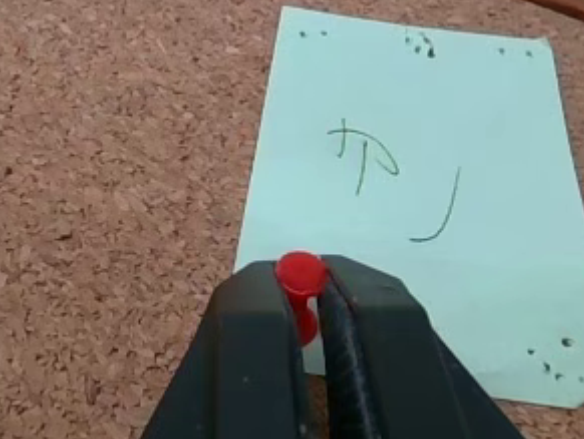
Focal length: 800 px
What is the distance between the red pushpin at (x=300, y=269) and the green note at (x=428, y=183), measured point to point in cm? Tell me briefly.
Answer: About 4 cm, straight-line.
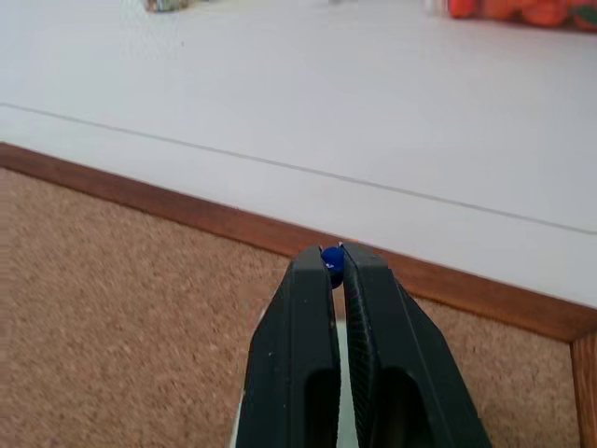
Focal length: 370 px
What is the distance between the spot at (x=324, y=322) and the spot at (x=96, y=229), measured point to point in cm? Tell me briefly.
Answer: About 14 cm, straight-line.
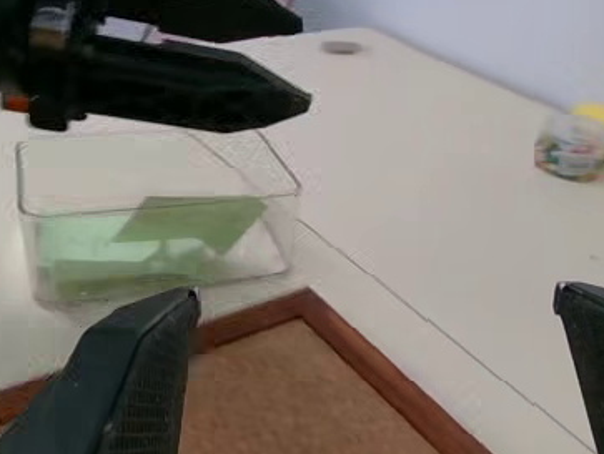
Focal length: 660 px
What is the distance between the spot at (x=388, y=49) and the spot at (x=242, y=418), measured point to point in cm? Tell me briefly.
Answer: About 66 cm, straight-line.
